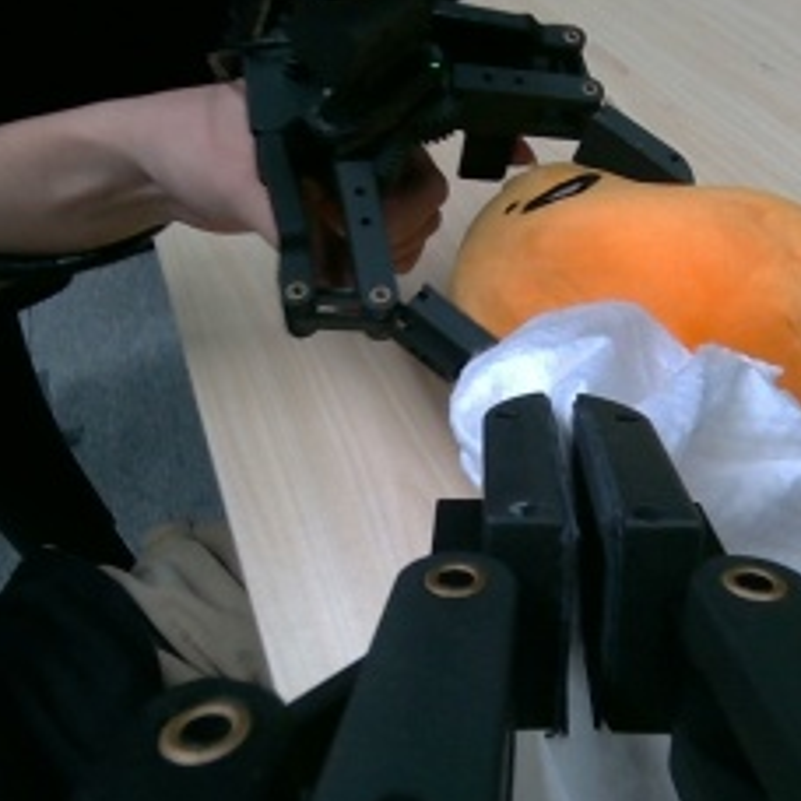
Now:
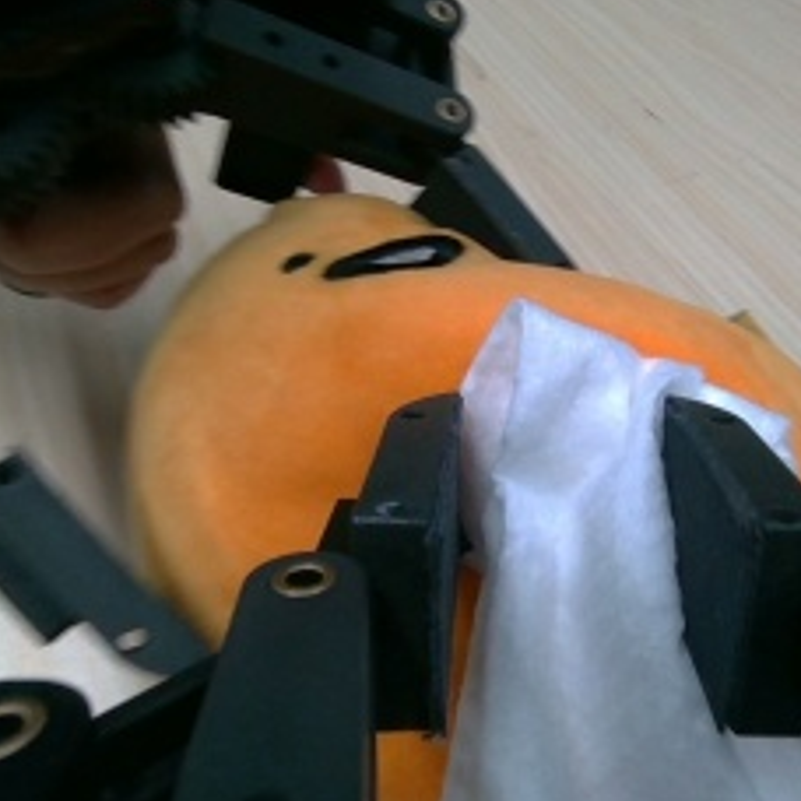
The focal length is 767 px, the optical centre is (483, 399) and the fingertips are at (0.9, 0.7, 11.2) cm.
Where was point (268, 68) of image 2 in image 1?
[487, 94]
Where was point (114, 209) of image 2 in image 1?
[413, 202]
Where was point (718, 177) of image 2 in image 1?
out of view
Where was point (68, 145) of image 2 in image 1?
[403, 157]
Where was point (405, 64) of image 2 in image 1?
[557, 70]
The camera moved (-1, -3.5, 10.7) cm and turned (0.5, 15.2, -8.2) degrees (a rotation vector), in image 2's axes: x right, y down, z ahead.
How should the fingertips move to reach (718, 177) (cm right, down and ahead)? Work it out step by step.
Same point in image 1: out of view, so can't triangulate
Estimated depth ≈ 31.4 cm
Right of the camera = (x − centre x) × depth / focal length = (718 − 483) × 31.4 / 767 = 9.6 cm
Down from the camera = (y − centre y) × depth / focal length = (177 − 399) × 31.4 / 767 = -9.1 cm
Offset = (right, down, depth) − fingertips = (9.6, -9.1, 31.4) − (0.9, 0.7, 11.2) = (8.7, -9.8, 20.2) cm
Between the fingers? no
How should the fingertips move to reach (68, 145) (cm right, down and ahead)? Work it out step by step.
Same point in image 1: (403, 157)
Lens distortion: small
Without the rotation = (403, 157) rotated by (-0.5, -15.2, 8.2) degrees = (226, 126)
Shift in x = 226 − 68 = 158 px
Pixels from centre = 226 − 483 = -257 px
Depth = (focal length × move right − pixels from centre × move ahead) / shift = (767 × (-1) − (-257) × 10.7) / 158 = (-767 − (-2749.9)) / 158 = 1982.9 / 158 = 12.6 cm
Right of the camera = (x − centre x) × depth / focal length = (68 − 483) × 12.6 / 767 = -6.8 cm
Down from the camera = (y − centre y) × depth / focal length = (145 − 399) × 12.6 / 767 = -4.2 cm
Offset = (right, down, depth) − fingertips = (-6.8, -4.2, 12.6) − (0.9, 0.7, 11.2) = (-7.7, -4.9, 1.4) cm
Between the fingers? no
